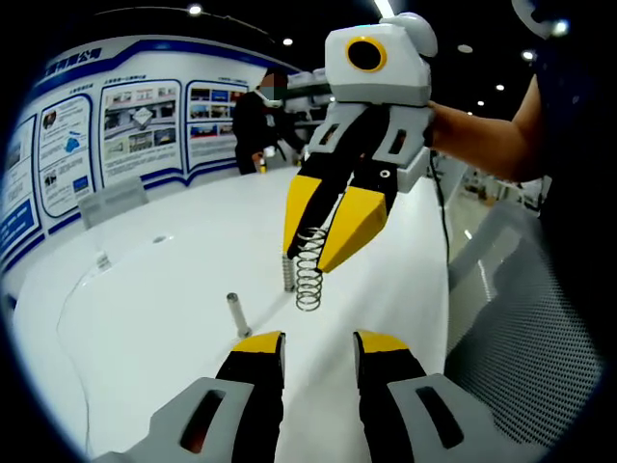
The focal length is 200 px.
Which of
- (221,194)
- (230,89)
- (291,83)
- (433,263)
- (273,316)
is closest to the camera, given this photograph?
(273,316)

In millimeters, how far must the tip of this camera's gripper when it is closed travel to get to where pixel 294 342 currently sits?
101

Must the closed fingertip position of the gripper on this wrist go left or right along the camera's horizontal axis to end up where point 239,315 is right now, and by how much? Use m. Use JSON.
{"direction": "left", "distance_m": 0.078}

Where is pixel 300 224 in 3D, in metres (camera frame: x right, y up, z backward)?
(-0.008, 0.007, -0.111)

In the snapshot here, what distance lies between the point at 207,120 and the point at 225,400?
2.653 metres

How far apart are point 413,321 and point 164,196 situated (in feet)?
7.844

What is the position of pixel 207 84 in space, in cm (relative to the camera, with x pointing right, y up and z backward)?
(-126.0, 179.9, -166.4)

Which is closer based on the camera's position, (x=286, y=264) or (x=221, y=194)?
(x=286, y=264)

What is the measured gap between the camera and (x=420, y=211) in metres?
0.610

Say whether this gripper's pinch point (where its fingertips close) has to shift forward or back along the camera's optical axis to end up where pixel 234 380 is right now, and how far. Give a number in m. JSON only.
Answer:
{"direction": "back", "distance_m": 0.056}

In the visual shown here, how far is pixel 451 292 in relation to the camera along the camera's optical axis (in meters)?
0.304

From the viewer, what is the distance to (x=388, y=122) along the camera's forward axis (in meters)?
0.119

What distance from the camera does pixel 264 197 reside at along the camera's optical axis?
72.3 cm

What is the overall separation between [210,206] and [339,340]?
2.047 feet

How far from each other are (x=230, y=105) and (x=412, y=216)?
2.615m

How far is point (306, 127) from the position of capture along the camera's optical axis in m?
2.488

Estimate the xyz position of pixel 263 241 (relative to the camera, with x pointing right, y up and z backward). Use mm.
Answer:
(-104, -10, -409)

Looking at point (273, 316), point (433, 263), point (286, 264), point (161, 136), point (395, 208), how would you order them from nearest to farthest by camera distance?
point (273, 316) → point (286, 264) → point (433, 263) → point (395, 208) → point (161, 136)

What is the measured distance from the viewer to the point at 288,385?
150 mm

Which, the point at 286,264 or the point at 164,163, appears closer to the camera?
the point at 286,264

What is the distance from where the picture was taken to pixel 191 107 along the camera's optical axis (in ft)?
5.377

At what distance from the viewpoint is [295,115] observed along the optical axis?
2.331 meters

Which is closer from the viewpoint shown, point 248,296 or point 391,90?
point 391,90

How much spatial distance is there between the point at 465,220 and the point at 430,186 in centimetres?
215.3

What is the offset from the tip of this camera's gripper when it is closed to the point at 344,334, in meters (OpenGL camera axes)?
(0.030, -0.050, -0.093)

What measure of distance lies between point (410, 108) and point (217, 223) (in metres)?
0.507

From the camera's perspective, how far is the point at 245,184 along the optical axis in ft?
3.150
